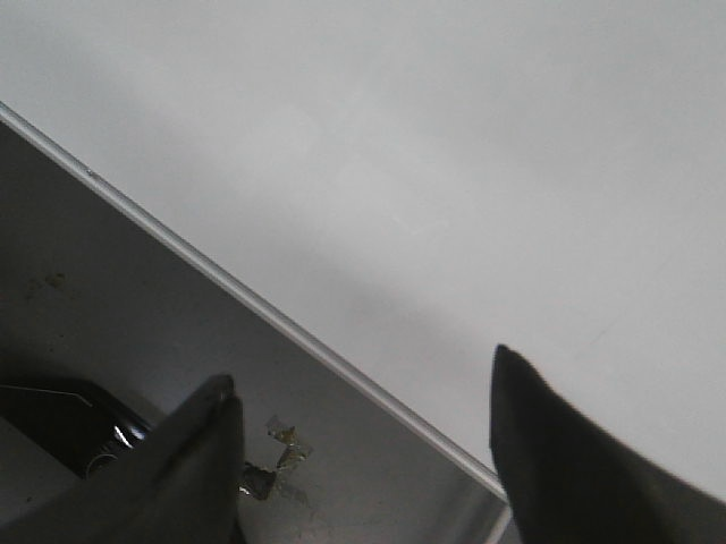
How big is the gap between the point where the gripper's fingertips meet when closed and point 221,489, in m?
0.034

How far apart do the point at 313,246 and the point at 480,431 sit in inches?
6.88

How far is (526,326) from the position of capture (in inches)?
13.14

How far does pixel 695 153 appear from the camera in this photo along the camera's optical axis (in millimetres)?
250

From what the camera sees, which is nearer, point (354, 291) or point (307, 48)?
point (307, 48)

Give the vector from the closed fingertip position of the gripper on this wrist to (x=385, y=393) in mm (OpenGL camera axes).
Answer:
(16, -69, -303)

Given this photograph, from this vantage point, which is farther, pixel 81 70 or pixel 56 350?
pixel 56 350

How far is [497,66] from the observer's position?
268 millimetres

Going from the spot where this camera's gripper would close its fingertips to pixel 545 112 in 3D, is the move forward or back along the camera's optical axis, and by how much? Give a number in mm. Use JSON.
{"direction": "forward", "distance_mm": 152}

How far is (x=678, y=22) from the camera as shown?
0.752ft

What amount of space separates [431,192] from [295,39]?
112 millimetres

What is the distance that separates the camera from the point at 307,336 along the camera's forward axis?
0.427 m

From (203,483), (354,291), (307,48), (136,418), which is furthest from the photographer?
(136,418)

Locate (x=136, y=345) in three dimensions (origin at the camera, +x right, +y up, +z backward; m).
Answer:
(-0.431, -0.167, -1.087)

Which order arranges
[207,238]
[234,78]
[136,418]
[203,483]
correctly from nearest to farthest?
[203,483] < [234,78] < [207,238] < [136,418]

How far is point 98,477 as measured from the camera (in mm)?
76

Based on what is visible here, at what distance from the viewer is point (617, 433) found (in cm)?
34.3

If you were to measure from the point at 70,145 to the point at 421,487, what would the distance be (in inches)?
35.74

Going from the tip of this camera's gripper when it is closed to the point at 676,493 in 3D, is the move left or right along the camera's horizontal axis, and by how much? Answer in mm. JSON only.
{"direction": "right", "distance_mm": 36}

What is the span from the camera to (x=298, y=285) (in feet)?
1.316

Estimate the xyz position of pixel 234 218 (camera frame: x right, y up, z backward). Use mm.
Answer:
(-89, 29, -395)

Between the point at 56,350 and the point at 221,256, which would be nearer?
the point at 221,256

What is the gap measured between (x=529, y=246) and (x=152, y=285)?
96.2 centimetres

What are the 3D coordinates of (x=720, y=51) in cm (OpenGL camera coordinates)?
(14.6, 8.4, -22.8)

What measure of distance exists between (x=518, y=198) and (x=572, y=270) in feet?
0.161

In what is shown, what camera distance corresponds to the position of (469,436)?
40.2 centimetres

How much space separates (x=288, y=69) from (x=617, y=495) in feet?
0.959
